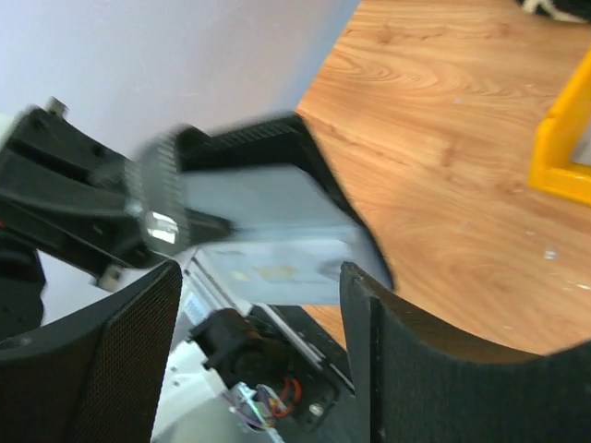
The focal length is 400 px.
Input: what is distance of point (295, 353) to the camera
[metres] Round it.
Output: 0.55 metres
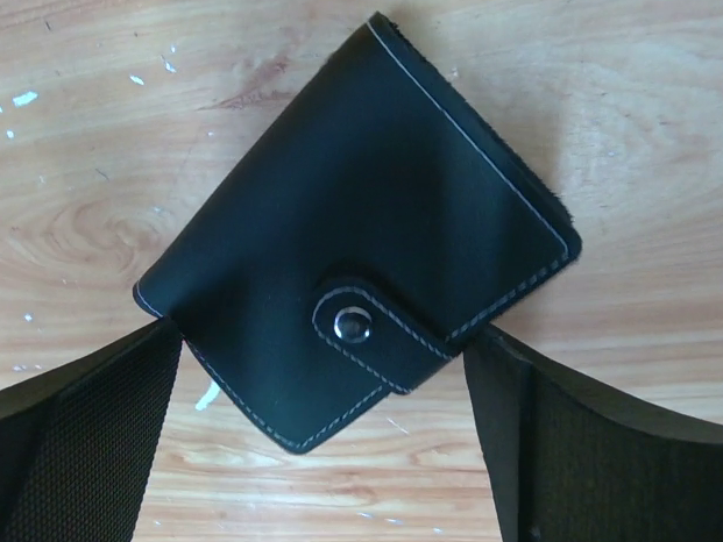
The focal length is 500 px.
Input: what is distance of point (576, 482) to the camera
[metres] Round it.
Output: 0.08 metres
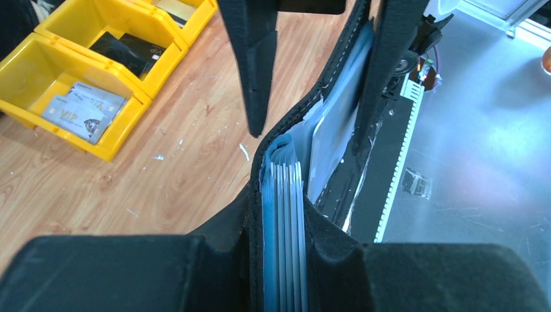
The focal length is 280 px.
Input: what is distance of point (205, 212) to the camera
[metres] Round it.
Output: 0.43 metres
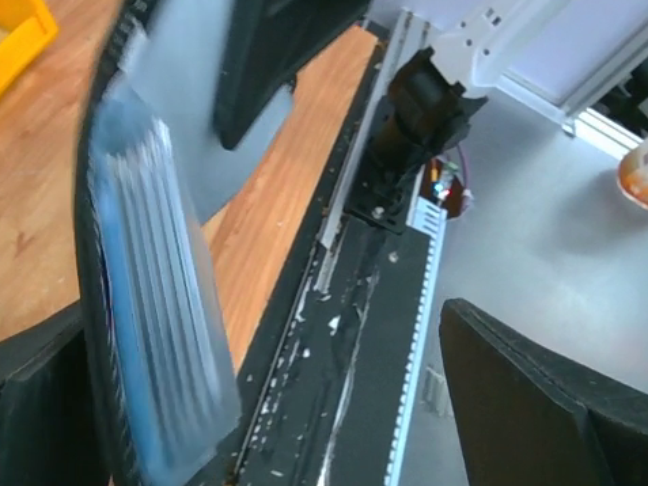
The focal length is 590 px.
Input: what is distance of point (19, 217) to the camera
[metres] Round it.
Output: 0.46 metres
